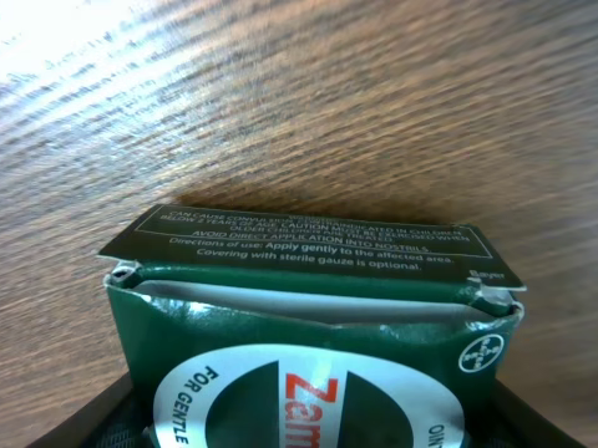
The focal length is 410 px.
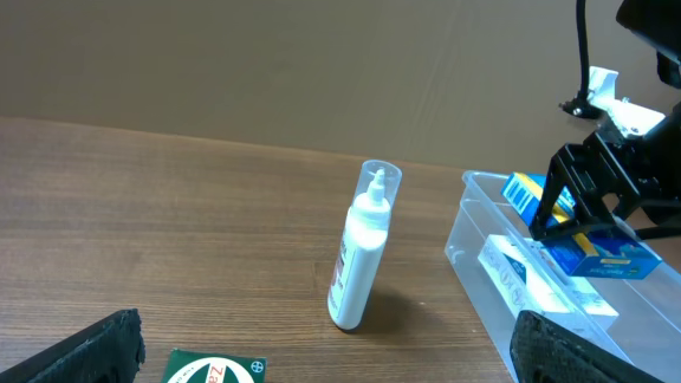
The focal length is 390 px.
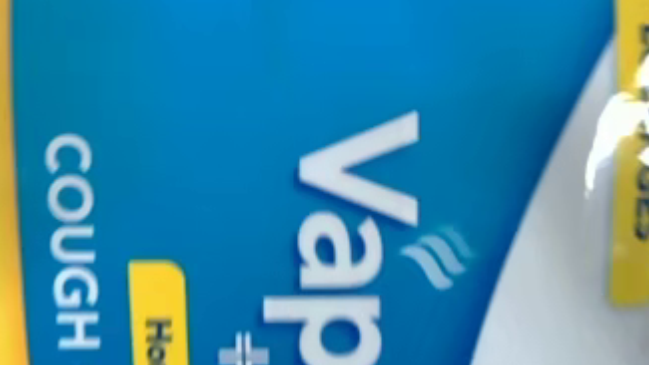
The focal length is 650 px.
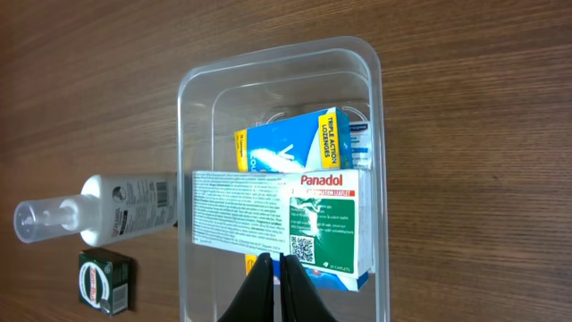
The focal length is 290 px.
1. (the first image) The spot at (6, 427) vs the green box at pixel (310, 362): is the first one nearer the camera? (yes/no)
No
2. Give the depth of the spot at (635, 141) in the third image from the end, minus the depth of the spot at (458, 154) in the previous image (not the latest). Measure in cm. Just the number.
21.6
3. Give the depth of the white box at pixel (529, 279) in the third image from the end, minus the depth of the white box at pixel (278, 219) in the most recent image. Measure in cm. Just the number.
13.4
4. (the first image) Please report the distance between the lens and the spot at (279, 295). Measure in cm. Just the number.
6.2
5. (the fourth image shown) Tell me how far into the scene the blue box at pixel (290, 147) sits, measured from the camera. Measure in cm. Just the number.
20.6
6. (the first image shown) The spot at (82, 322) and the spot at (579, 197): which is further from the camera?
spot at (82, 322)
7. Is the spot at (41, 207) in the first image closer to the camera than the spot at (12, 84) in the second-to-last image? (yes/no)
No
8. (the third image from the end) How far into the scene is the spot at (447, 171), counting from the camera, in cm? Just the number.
65.7
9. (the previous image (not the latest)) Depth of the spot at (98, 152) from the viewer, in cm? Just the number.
6.2
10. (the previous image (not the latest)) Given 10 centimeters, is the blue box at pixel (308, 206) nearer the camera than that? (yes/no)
Yes
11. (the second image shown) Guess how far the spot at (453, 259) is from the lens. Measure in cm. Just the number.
41.6
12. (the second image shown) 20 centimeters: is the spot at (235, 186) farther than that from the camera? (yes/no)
Yes
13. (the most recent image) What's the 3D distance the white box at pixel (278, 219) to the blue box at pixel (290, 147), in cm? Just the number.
5.9
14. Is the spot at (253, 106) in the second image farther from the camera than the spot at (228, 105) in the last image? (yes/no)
Yes
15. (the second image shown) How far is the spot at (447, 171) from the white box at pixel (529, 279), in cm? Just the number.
37.1
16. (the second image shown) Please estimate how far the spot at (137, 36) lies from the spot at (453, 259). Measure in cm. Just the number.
47.7
